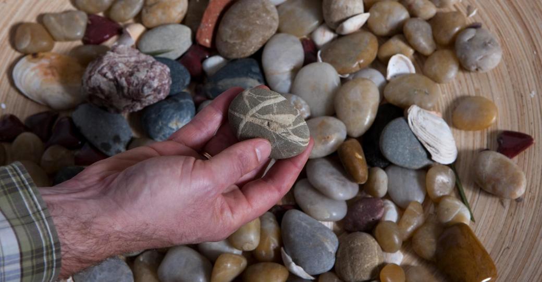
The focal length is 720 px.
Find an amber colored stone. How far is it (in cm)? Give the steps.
Location: (464, 256)
Edges: (442, 232), (488, 280)
Apparent size = sqrt((488 - 442)^2 + (280 - 232)^2) = 66 px
Real size: about 5.5 cm
Distance = focal length * real size / apparent size = 720 * 5.5 / 66 = 60.0 cm
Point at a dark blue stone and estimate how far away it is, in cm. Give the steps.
Location: (234, 77)
Edges: (204, 88), (259, 67)
Apparent size = sqrt((259 - 204)^2 + (88 - 67)^2) = 59 px
Real size: about 5.6 cm
Distance = focal length * real size / apparent size = 720 * 5.6 / 59 = 68.3 cm
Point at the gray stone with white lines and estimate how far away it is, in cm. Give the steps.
Location: (269, 122)
Edges: (233, 99), (307, 144)
Apparent size = sqrt((307 - 233)^2 + (144 - 99)^2) = 87 px
Real size: about 6.6 cm
Distance = focal length * real size / apparent size = 720 * 6.6 / 87 = 54.6 cm
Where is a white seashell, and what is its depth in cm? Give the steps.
Location: (50, 79)
Edges: (13, 67), (85, 94)
Apparent size = sqrt((85 - 13)^2 + (94 - 67)^2) = 77 px
Real size: about 7.3 cm
Distance = focal length * real size / apparent size = 720 * 7.3 / 77 = 68.3 cm
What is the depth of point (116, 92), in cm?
65.7
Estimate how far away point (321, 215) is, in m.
0.63
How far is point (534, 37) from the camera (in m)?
0.69
